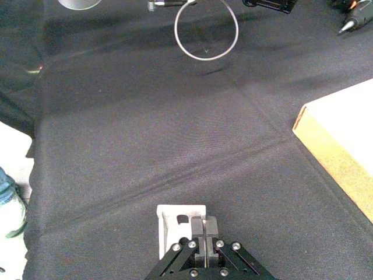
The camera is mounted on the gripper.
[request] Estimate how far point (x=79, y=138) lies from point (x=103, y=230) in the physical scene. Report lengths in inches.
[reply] 4.4 inches.
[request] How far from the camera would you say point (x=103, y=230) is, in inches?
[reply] 8.0 inches.
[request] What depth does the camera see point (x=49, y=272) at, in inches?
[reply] 7.3 inches.
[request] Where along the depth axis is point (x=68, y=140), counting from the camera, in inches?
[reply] 10.3 inches.
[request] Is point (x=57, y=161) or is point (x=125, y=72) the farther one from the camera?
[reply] Point (x=125, y=72).
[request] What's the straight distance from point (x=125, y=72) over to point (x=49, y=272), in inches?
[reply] 9.8 inches.
